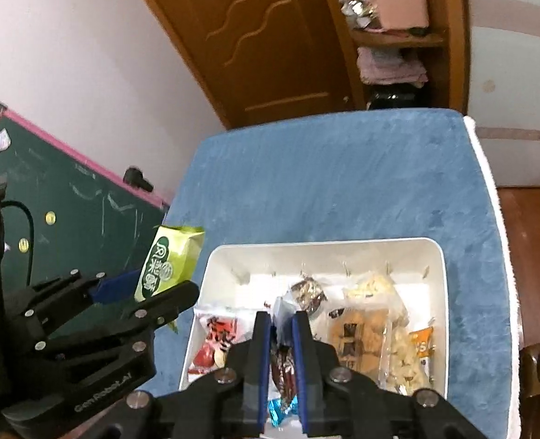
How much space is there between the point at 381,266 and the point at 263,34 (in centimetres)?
140.0

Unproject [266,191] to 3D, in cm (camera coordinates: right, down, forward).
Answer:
(-0.7, -5.5, 56.2)

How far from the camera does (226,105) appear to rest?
1719mm

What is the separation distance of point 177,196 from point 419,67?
106.9cm

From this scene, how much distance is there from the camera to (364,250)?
345mm

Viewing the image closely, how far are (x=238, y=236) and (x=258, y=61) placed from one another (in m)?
1.28

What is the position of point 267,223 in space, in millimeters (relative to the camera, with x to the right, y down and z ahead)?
(-4, 7, 516)

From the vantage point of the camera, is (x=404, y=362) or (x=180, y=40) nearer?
(x=404, y=362)

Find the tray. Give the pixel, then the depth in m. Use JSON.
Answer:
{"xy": [325, 251], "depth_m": 0.365}

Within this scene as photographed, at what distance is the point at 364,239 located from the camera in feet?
1.41

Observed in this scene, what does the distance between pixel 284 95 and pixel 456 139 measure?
130.5cm

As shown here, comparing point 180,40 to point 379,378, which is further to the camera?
point 180,40

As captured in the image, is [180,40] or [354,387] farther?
[180,40]

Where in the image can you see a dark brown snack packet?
(282, 366)

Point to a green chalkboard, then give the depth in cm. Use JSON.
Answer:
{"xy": [61, 199], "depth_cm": 60.9}

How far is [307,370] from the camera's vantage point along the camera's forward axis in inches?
3.13

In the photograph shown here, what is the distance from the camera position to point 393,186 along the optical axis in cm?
46.1

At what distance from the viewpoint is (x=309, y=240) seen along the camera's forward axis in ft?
1.52

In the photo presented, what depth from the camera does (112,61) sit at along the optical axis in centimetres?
96.3

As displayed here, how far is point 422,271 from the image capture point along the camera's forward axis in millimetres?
346
